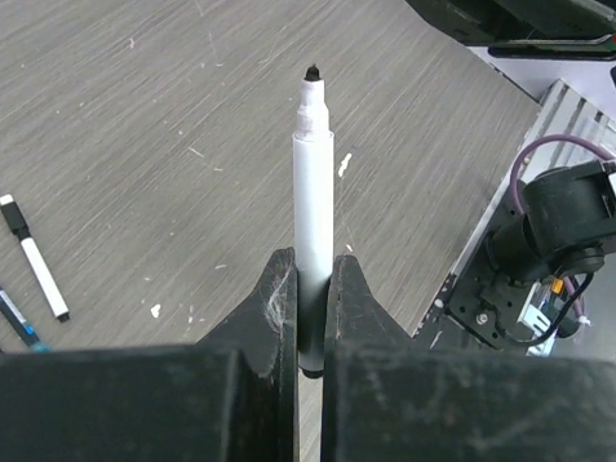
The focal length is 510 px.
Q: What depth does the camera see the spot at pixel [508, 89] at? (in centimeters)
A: I'd say 65.0cm.
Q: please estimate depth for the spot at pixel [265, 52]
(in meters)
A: That's 0.546m.
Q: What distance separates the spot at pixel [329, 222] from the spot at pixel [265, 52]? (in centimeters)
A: Estimated: 47.2cm.
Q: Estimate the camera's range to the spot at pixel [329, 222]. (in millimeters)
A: 120mm or so.
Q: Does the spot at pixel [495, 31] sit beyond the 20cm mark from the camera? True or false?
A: false
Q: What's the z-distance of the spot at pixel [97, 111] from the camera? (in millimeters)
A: Approximately 459mm.
